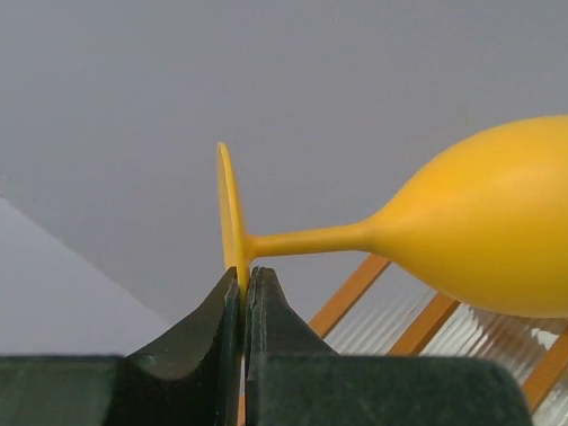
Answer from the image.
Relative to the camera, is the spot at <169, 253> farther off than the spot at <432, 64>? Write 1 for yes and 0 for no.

1

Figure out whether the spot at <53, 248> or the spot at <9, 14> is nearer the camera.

spot at <9, 14>

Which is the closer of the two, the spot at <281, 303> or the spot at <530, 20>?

spot at <281, 303>

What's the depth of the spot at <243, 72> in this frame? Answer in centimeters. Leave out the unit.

46.1

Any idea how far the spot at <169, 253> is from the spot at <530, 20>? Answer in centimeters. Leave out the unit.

49.8

